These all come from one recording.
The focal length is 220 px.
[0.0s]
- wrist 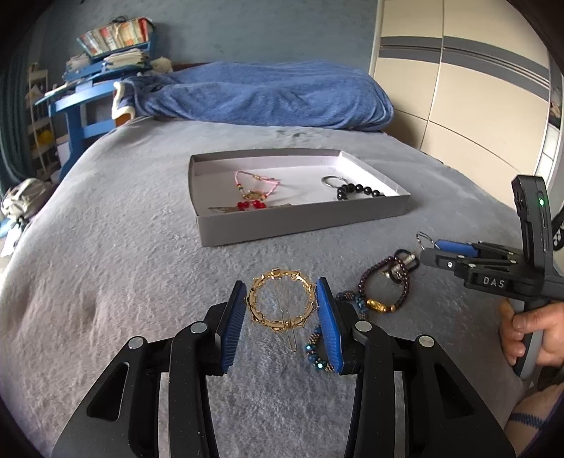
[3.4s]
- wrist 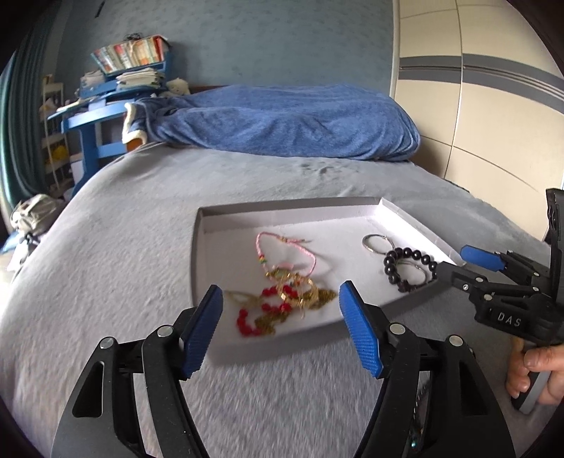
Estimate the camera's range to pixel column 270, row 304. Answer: approx. 7.0in
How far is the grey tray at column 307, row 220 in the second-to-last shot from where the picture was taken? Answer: approx. 8.8in
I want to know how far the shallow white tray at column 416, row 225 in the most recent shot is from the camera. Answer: approx. 10.9in
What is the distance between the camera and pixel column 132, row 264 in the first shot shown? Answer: approx. 6.6in
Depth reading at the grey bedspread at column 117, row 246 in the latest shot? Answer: approx. 8.7in
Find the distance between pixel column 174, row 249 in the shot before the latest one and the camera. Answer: approx. 7.6in
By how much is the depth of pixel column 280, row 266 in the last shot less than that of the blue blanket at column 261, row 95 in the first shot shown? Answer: 23.5in
